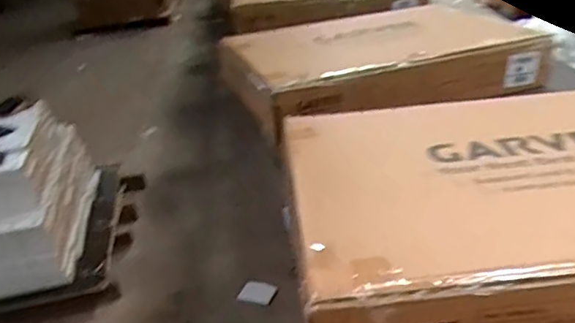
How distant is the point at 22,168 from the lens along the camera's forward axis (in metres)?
2.06

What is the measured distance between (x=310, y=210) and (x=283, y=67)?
1.03 meters

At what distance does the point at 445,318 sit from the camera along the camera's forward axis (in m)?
0.71

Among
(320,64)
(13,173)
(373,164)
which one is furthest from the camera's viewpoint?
(13,173)

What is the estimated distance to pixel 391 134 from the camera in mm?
1040

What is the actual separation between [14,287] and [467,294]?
6.450 feet

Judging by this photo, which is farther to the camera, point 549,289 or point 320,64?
point 320,64

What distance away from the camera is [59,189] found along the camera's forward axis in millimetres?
2391

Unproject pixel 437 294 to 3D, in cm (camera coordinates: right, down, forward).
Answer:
(19.3, 17.0, 70.2)

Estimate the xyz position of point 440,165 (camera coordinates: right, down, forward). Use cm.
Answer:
(27.2, 0.7, 97.8)

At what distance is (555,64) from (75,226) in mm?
1995

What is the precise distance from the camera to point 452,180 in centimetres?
95.1

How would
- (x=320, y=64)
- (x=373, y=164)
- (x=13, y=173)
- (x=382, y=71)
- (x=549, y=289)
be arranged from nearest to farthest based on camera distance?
(x=549, y=289), (x=373, y=164), (x=382, y=71), (x=320, y=64), (x=13, y=173)

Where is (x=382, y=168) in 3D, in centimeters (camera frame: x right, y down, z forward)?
(16.5, 1.2, 95.6)

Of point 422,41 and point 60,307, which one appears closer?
point 422,41

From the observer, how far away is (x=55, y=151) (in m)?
2.58

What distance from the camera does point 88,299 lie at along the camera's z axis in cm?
223.5

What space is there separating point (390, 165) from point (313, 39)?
938 millimetres

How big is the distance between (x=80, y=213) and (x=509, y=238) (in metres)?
2.10

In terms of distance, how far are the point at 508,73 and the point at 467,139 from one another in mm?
725

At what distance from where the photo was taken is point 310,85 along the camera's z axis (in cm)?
143.4

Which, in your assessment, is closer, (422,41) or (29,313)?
(422,41)

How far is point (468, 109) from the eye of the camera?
111.5cm
